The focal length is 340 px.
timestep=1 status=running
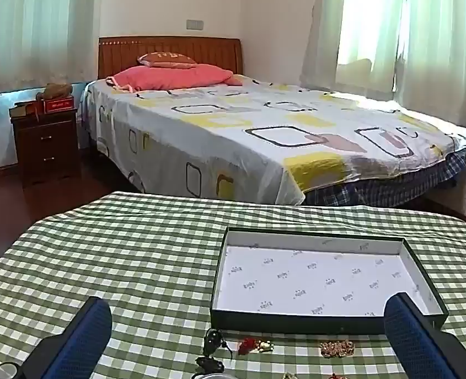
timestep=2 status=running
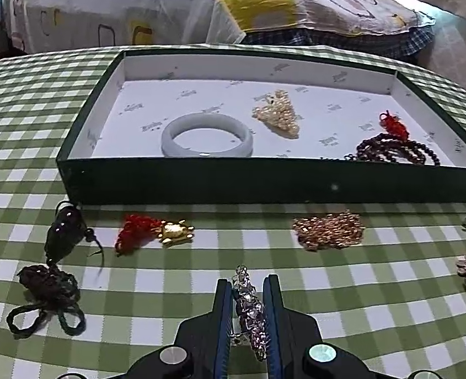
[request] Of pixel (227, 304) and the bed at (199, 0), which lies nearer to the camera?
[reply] pixel (227, 304)
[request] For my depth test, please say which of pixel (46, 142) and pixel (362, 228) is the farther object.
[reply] pixel (46, 142)
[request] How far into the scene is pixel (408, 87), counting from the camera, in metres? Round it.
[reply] 0.3m
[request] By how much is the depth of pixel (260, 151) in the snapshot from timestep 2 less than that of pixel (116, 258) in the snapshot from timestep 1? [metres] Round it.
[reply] 0.3m
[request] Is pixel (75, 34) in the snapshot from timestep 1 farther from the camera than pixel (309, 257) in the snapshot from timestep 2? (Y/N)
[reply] Y
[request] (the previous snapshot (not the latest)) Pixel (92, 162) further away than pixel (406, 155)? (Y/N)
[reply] Y
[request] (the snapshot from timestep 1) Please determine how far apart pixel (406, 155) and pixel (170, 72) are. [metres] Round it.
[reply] 1.7m
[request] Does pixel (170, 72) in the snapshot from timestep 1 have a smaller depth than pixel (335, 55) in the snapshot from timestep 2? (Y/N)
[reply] N
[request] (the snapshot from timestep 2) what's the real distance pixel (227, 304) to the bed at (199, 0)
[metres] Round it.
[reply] 0.6m
